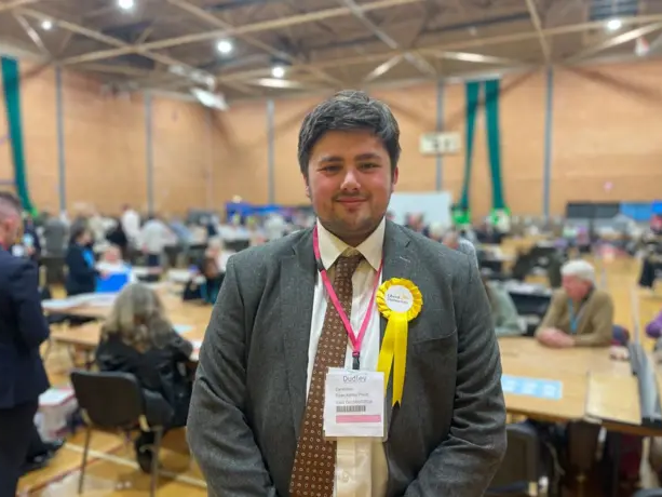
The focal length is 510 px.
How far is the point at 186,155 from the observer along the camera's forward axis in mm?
15964

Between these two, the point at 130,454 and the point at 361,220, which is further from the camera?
the point at 130,454

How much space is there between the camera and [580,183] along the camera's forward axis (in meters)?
13.0

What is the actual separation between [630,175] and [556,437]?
11.9 m

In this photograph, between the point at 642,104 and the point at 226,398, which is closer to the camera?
the point at 226,398

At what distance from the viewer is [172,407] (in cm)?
284

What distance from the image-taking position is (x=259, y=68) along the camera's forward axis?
13584 mm

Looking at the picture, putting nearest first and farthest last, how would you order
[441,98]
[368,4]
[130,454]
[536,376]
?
[536,376], [130,454], [368,4], [441,98]

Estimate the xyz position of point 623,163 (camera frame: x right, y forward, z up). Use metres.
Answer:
(7.21, 12.61, 2.09)

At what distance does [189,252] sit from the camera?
361 inches

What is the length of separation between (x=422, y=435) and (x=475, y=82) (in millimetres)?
14098

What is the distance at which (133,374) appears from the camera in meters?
2.84

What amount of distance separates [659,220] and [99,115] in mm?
13363

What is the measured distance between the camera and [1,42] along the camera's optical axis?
11.0 meters

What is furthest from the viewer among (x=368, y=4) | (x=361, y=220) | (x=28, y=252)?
(x=368, y=4)

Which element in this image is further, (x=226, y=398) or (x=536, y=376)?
(x=536, y=376)

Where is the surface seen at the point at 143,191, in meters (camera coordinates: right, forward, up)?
(-5.35, 14.56, 1.62)

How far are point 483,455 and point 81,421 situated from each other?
11.8ft

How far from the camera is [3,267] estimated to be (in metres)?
2.10

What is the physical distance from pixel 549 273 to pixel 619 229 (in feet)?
20.1

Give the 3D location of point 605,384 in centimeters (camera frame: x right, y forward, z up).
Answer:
(128, 239, -63)

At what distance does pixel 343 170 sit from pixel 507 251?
9.59 metres

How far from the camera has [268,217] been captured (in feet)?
44.7
